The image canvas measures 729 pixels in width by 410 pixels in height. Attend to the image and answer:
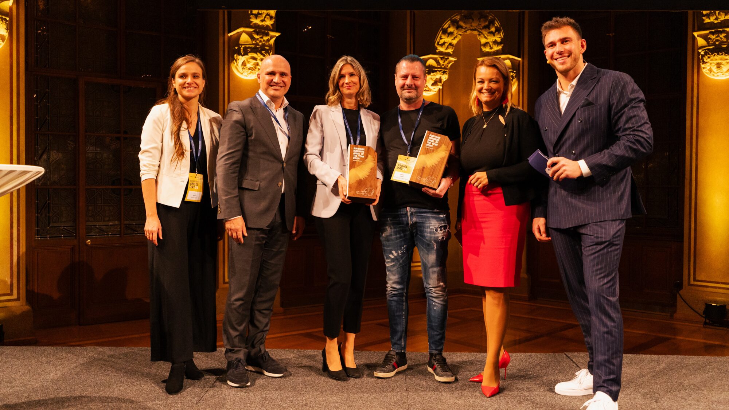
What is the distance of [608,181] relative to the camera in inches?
88.6

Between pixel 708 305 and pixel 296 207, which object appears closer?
pixel 296 207

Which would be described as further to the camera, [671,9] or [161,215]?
[671,9]

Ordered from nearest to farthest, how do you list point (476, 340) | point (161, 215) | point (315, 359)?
1. point (161, 215)
2. point (315, 359)
3. point (476, 340)

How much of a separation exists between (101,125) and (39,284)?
1322 millimetres

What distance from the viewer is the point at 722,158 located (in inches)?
189

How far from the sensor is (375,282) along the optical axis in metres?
5.80

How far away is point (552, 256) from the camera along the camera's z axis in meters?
5.81

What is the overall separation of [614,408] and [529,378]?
64 centimetres

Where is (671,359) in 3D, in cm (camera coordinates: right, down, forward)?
(166, 83, 310)

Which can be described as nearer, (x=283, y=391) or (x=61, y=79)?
(x=283, y=391)

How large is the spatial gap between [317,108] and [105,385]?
1.59m

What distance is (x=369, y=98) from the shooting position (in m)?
2.78

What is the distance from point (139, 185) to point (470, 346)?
9.80ft

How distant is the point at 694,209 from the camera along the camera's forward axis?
4922mm

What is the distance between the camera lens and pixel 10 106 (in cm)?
396

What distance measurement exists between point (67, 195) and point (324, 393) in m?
3.12

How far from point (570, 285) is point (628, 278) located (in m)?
3.43

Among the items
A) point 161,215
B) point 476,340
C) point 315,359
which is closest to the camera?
point 161,215

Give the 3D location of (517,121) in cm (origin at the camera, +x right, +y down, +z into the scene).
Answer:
(66, -36, 249)

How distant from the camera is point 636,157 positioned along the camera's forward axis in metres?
2.18

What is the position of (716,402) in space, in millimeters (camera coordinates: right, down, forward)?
(1485, 831, 2424)

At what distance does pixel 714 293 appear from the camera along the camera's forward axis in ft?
15.8
